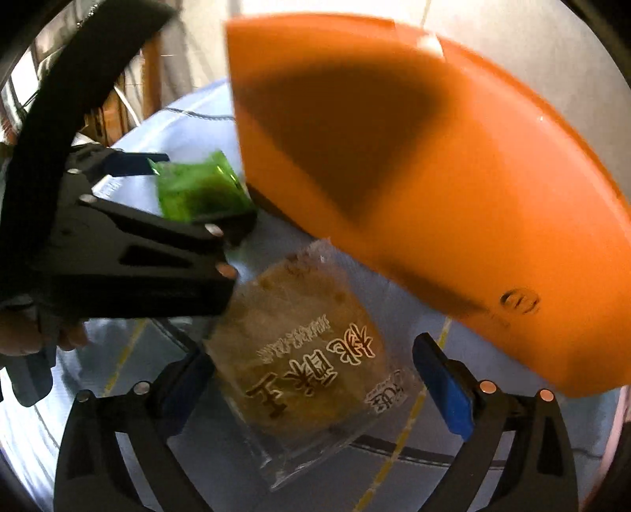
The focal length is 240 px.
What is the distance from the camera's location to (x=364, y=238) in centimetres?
11.8

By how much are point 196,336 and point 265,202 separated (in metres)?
0.088

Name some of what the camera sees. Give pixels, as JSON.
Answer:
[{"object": "brown cake", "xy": [312, 354]}]

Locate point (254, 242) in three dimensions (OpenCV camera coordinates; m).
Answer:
(-0.038, -0.015, 0.143)

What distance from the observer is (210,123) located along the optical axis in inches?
7.76

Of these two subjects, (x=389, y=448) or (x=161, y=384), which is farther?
(x=389, y=448)

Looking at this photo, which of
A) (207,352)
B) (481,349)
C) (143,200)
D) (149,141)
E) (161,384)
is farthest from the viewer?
(149,141)

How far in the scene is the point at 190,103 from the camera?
0.723 feet

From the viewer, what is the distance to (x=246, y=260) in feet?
0.452

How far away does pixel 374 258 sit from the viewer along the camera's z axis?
0.419 feet

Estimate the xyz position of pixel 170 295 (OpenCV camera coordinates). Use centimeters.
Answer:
(-4.9, 0.9, 7.1)

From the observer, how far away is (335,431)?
0.094 metres

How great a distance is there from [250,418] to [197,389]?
0.026m

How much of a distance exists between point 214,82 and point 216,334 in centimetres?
35.0

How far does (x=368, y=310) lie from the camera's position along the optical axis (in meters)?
0.131

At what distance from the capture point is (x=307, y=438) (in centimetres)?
9.1

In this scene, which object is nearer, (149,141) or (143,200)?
(143,200)
